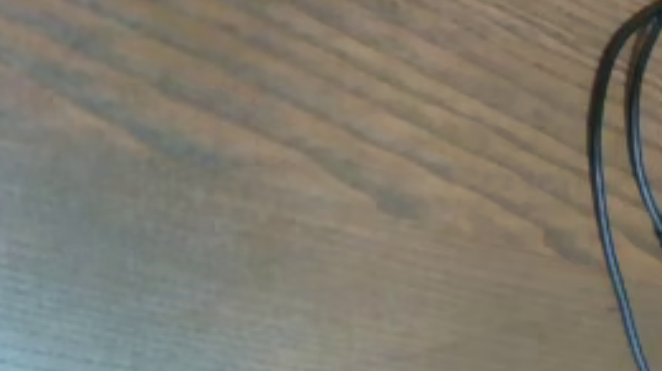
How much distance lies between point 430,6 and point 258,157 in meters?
0.091

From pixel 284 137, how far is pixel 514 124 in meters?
0.099

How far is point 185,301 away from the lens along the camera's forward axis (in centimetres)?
31.2

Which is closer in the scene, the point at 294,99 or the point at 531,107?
the point at 294,99

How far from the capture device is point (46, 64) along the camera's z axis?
292 millimetres

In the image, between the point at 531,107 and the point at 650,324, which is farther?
the point at 650,324

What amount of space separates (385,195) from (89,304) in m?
0.116

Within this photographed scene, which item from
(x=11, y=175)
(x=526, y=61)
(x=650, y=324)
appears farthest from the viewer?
(x=650, y=324)

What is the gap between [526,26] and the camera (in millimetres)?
342

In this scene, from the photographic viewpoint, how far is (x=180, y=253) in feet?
1.017

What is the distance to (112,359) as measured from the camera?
0.307 meters

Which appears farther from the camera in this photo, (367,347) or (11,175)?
(367,347)

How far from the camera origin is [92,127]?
0.975 ft

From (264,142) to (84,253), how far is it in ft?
0.241

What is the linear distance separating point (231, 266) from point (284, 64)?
0.255ft

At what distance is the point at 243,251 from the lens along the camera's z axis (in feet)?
1.039

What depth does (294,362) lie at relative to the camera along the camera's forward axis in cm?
32.7

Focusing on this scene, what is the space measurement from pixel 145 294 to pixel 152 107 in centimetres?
6.7

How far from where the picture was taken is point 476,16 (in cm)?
33.5

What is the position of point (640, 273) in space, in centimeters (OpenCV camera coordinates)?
(14.7, 4.2, 37.3)

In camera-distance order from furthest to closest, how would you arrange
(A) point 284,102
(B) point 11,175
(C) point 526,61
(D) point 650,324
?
1. (D) point 650,324
2. (C) point 526,61
3. (A) point 284,102
4. (B) point 11,175

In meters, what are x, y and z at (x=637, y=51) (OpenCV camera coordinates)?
(0.140, -0.061, 0.360)

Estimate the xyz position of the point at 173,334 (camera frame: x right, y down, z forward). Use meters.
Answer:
(-0.056, 0.055, 0.312)
